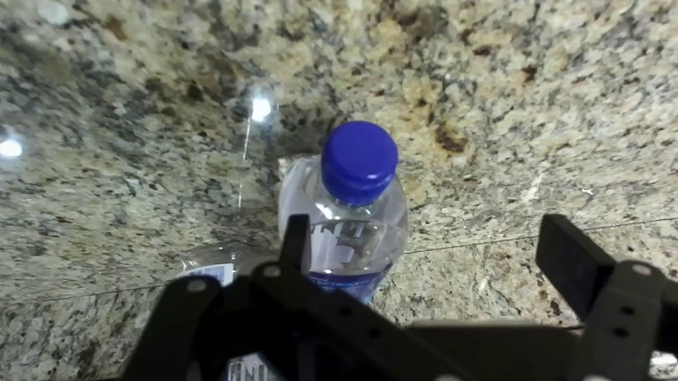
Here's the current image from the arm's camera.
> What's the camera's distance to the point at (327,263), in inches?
Looks like 7.7 inches.
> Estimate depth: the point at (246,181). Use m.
About 0.244 metres.
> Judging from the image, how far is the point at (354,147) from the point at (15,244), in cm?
My estimate is 26.7 centimetres.
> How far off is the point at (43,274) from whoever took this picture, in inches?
Roughly 13.8 inches.
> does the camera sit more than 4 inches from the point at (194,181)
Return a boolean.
true
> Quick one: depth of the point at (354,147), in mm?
Its depth is about 164 millimetres.
